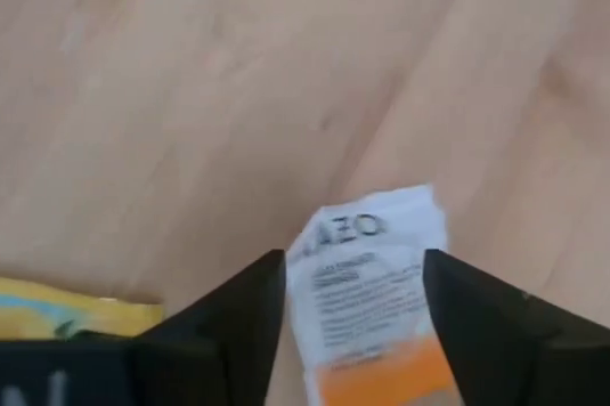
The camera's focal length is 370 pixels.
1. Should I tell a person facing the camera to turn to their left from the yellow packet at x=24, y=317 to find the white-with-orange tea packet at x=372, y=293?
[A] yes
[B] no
A
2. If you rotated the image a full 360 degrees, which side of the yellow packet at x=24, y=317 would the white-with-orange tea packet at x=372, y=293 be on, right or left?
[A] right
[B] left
A
